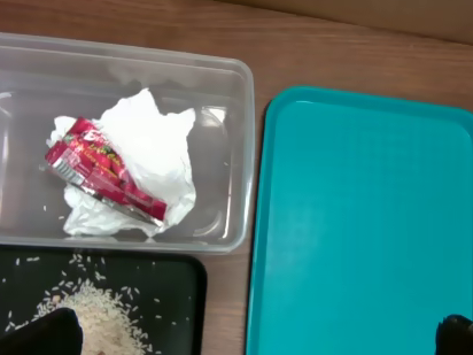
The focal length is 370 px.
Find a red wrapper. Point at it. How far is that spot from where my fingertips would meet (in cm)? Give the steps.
Where the fingertips would meet: at (256, 329), depth ≈ 9.5 cm
Red wrapper: at (84, 161), depth ≈ 37.9 cm
Ahead = object depth - fingertip depth = 37.9 - 9.5 = 28.4 cm
Right of the fingertips ≈ -17.9 cm
Down from the fingertips ≈ -7.1 cm
Straight-line distance = sqrt(ahead^2 + right^2 + down^2) = sqrt(28.4^2 + (-17.9)^2 + (-7.1)^2) = 34.3 cm
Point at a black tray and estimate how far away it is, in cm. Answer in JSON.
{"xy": [169, 276], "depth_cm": 42.3}
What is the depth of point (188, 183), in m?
0.423
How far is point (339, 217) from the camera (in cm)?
46.3
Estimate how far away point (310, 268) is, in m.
0.450
